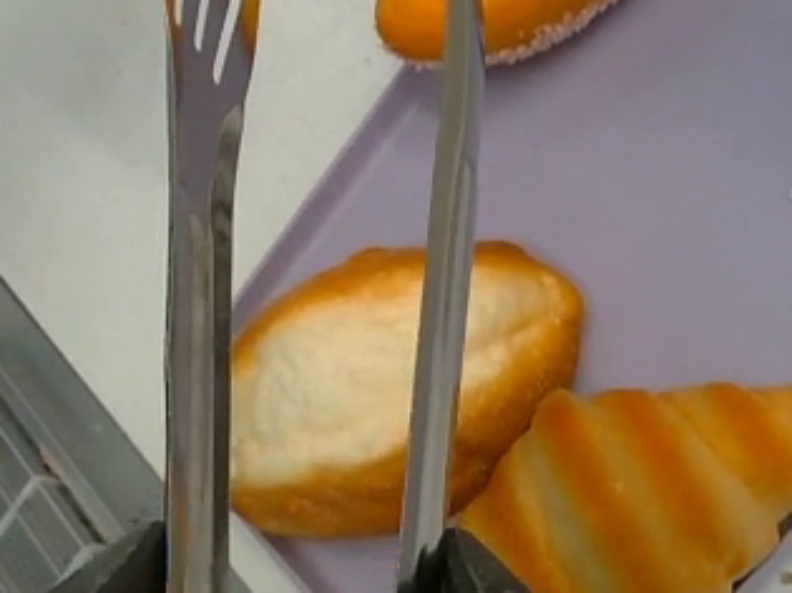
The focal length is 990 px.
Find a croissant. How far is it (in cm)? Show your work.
Position in the image: (637, 498)
Edges: (548, 394), (765, 557)
Size in the image = √((765 - 548)² + (557 - 394)²) = 271 px
True size ≈ 7.6 cm
Depth = focal length · true size / size in the image = 990 · 7.6 / 271 = 27.8 cm
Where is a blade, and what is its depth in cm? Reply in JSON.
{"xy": [436, 408], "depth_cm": 14.6}
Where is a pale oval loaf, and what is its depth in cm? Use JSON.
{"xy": [325, 360], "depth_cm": 31.1}
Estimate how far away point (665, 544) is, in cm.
26.8
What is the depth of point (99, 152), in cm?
48.3
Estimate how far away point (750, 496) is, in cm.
27.0
